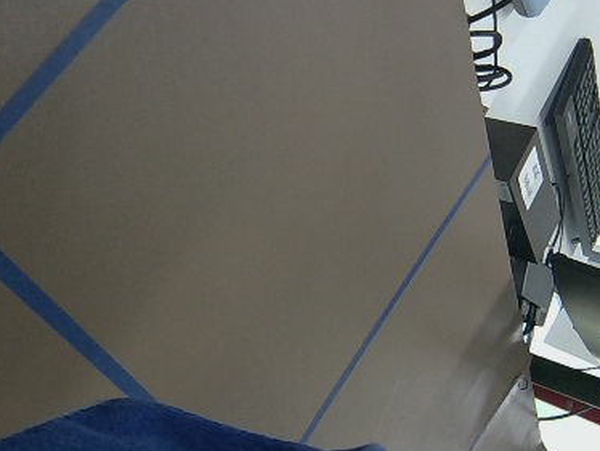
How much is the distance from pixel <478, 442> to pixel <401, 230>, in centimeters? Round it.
A string stretched from pixel <478, 442> to pixel <401, 230> would measure 48 cm.
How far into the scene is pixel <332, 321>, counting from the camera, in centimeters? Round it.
Pixel <332, 321> is at a depth of 60 cm.
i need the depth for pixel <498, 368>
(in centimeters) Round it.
From the viewpoint of this photo, pixel <498, 368> is 98 cm away.
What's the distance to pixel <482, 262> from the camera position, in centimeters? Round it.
In this image, the depth of pixel <482, 262> is roughly 82 cm.
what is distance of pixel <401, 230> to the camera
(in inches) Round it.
In camera coordinates, pixel <401, 230> has a depth of 25 in.
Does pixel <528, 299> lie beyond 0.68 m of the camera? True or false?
true
